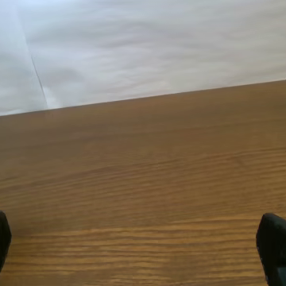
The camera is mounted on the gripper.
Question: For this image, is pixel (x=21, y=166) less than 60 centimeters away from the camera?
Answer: Yes.

